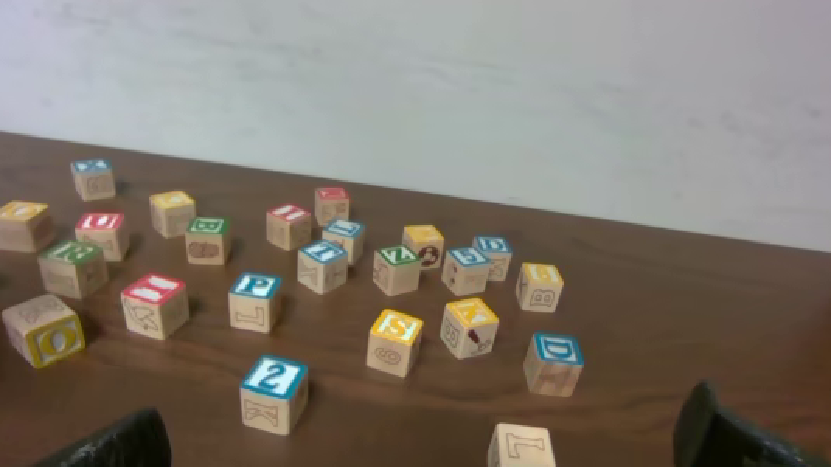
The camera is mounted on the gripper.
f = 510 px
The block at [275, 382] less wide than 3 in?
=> yep
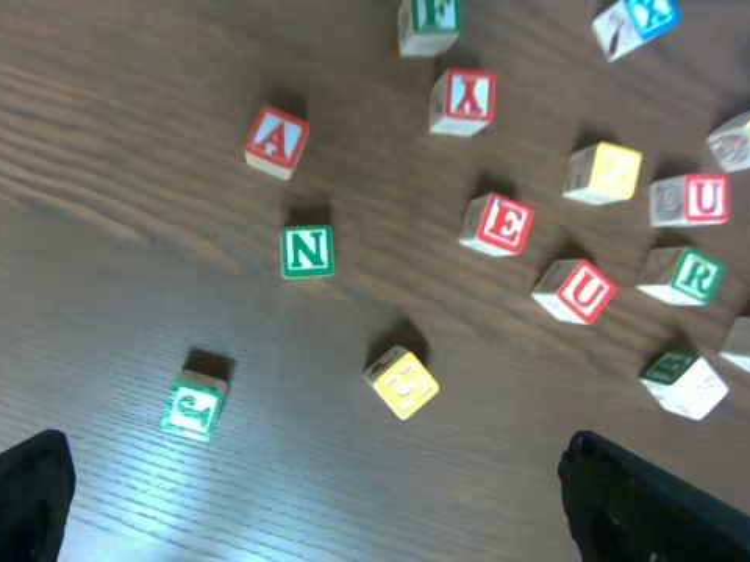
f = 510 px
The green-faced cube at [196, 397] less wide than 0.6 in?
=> nope
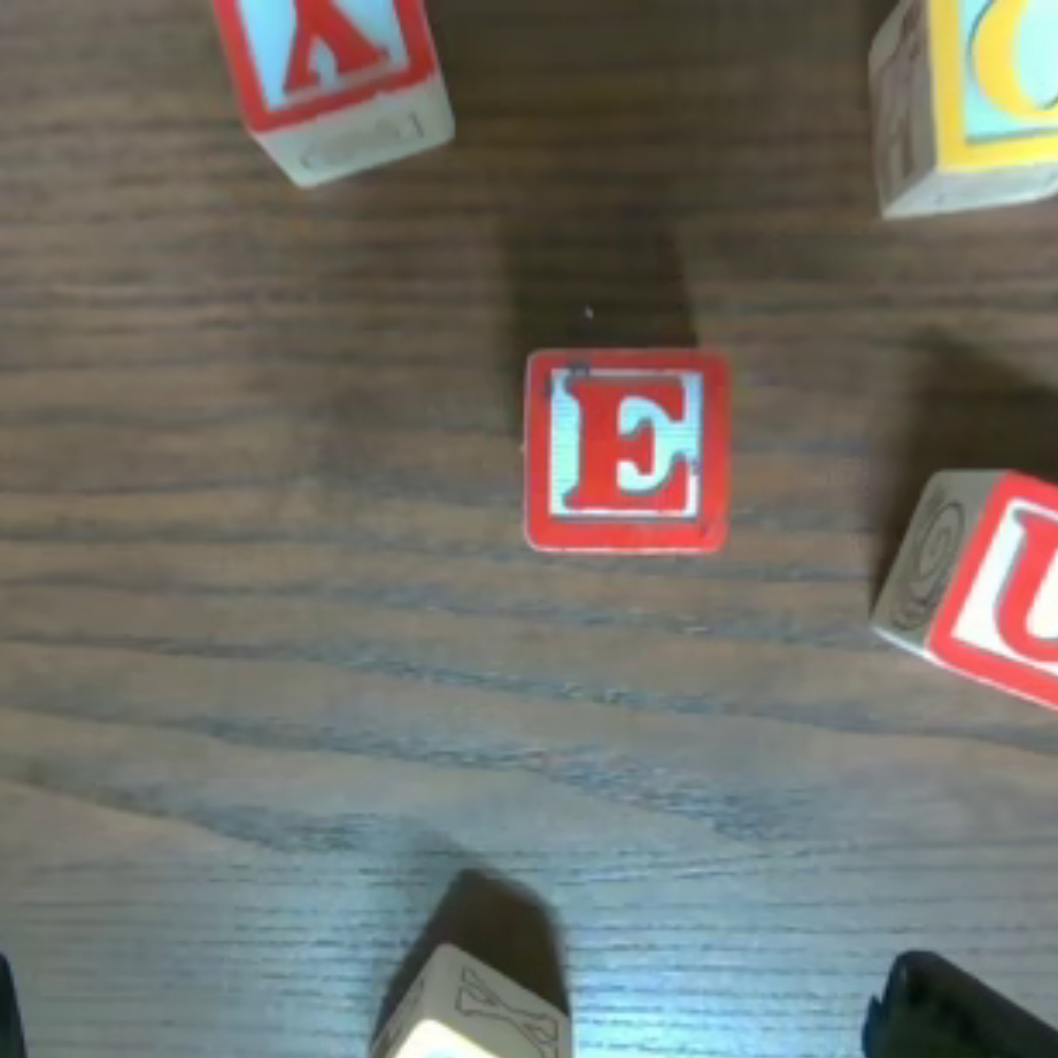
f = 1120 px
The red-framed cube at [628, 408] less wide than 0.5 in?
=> nope
